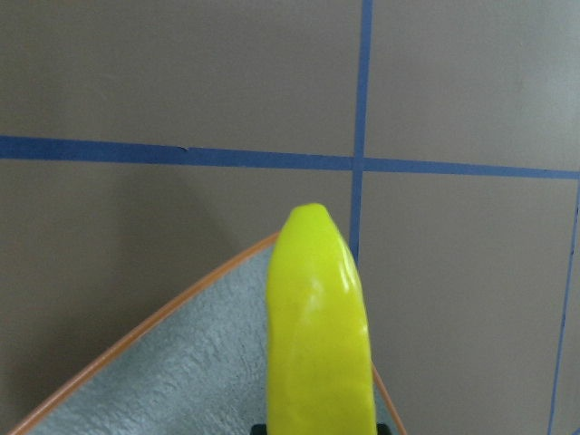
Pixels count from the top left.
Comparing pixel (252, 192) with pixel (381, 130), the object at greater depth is pixel (381, 130).
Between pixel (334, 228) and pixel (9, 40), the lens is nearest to pixel (334, 228).
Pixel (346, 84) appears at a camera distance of 29.8 cm.
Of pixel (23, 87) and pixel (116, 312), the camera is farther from pixel (116, 312).
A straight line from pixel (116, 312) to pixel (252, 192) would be 10.4 cm long.
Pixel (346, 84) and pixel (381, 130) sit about 4.9 cm from each other.
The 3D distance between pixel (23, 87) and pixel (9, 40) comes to 2.0 cm.
